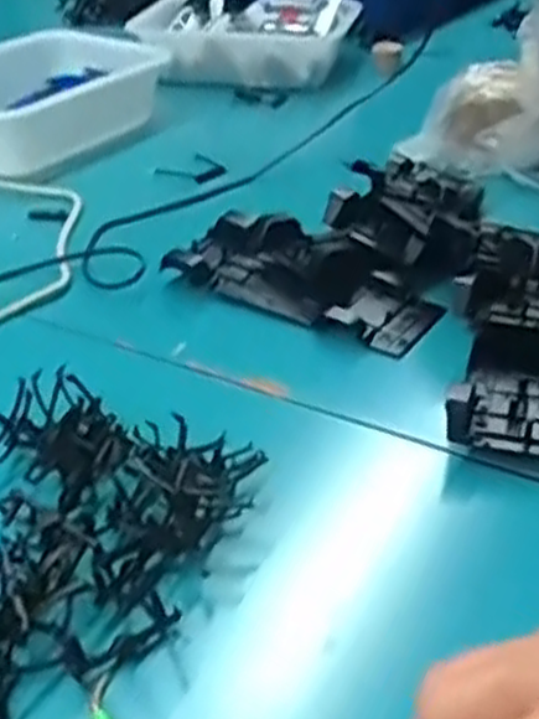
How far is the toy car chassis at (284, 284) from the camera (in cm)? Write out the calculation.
Endpoints: (203, 237), (441, 318)
Real size: about 17.3 cm
Size in the image = sqrt((441 - 203)^2 + (318 - 237)^2) = 251 px
Focal length: about 950 px
Distance from the camera = focal length * real size / size in the image = 950 * 17.3 / 251 = 65.5 cm
